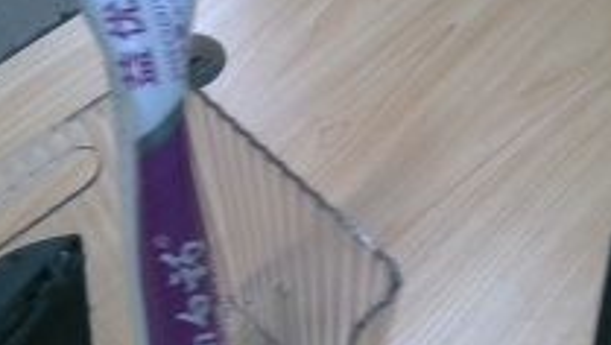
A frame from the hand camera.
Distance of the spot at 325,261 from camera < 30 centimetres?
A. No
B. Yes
B.
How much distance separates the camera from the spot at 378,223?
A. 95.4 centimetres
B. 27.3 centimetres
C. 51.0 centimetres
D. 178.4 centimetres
B.
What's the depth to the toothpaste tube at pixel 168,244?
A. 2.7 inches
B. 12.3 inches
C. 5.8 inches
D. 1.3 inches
C.
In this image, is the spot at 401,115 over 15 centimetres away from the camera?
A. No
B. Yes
B.
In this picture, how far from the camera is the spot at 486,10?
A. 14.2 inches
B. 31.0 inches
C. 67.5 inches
A.
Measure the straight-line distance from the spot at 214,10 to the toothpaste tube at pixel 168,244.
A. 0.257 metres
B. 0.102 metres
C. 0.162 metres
A.
